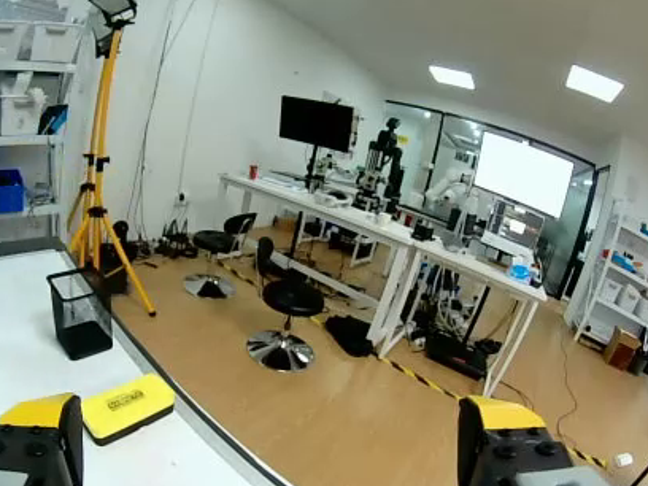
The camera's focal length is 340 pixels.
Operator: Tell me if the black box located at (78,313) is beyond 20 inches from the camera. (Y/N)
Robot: N
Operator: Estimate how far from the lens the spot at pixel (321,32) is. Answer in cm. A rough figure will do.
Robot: 375 centimetres
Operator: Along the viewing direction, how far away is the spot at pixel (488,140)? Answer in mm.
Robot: 1817 millimetres
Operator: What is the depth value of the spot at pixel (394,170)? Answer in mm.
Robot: 3968 millimetres
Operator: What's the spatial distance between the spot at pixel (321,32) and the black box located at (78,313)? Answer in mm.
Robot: 4453 millimetres
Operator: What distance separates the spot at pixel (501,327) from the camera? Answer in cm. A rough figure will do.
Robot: 294 centimetres
